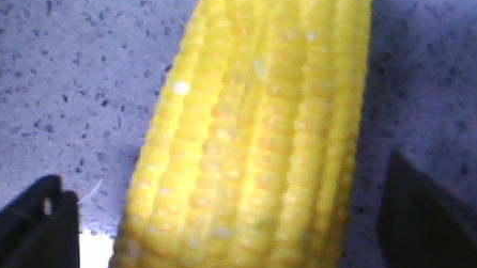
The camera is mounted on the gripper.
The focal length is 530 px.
- What is the separation between the fingertips and the corn at (230, 238)?
- 13 millimeters
